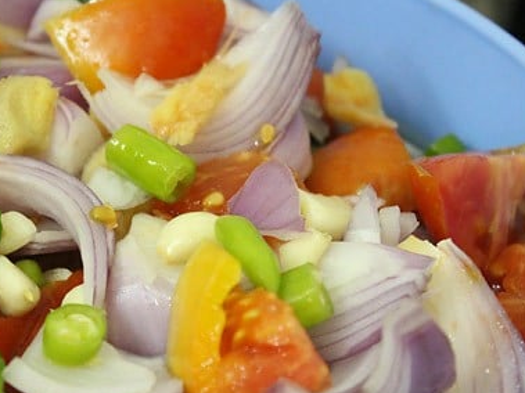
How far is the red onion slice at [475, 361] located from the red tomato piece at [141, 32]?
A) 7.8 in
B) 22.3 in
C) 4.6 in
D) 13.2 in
C)
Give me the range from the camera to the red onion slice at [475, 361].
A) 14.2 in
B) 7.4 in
A)
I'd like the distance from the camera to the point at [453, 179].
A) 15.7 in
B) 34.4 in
A)
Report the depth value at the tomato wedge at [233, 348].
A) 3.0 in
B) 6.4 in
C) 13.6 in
C)
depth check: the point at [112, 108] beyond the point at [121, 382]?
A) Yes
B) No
A)
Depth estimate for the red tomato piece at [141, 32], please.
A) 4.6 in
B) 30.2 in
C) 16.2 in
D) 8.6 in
C)
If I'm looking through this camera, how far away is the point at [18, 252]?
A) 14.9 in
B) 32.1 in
A)
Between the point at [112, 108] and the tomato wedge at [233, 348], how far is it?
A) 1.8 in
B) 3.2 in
B)
